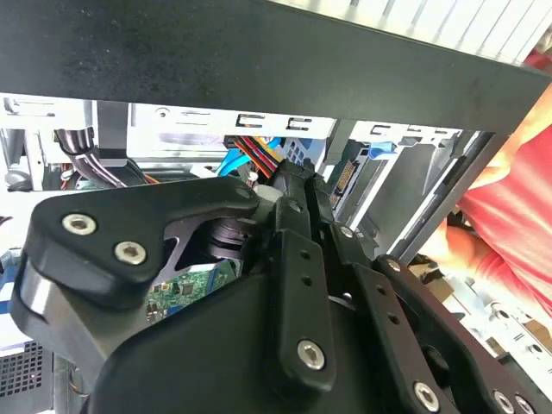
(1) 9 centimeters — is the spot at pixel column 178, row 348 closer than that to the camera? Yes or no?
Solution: Yes.
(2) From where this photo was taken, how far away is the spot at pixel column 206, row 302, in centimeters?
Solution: 7.3 centimeters.
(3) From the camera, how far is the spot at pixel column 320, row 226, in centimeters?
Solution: 13.0 centimeters.
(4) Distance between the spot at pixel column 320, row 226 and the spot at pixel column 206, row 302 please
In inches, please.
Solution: 2.6 inches.
